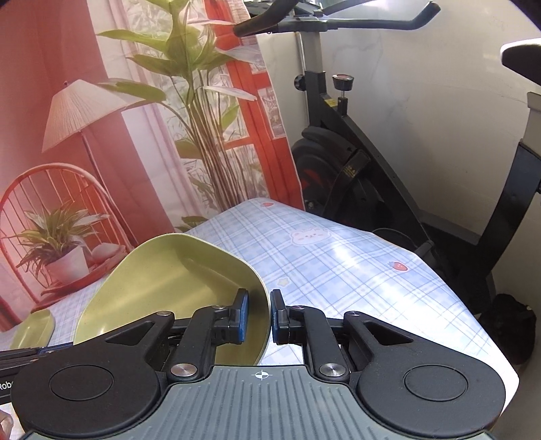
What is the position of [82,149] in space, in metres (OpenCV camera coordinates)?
(-0.421, -0.204, 0.468)

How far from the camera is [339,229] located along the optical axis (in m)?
0.423

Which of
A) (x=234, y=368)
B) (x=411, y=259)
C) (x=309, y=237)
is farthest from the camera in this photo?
(x=309, y=237)

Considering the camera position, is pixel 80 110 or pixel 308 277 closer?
pixel 308 277

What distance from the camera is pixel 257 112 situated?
2.014ft

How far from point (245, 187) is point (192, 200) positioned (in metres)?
0.150

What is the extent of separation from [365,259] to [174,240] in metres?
0.264

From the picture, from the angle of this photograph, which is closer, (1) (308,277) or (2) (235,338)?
(2) (235,338)

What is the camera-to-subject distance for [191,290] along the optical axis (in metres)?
0.160

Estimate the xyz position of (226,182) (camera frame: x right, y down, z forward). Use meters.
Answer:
(-0.090, -0.141, 0.665)

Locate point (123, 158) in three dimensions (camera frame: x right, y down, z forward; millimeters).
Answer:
(-329, -185, 528)

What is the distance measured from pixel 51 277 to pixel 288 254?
672mm

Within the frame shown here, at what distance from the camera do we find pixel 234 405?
0.045m

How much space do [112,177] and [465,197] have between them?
0.999 meters

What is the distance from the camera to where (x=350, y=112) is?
0.870 m

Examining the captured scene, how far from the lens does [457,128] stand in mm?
508

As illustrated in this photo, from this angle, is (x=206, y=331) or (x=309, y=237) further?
(x=309, y=237)

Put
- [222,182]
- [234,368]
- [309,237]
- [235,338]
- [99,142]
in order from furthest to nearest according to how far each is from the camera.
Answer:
1. [222,182]
2. [99,142]
3. [309,237]
4. [235,338]
5. [234,368]

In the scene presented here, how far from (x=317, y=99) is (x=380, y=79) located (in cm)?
29.0

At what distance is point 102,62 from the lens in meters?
0.396

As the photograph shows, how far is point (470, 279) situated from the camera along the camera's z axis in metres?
0.397

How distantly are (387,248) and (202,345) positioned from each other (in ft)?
1.195

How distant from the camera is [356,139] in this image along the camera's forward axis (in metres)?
0.578
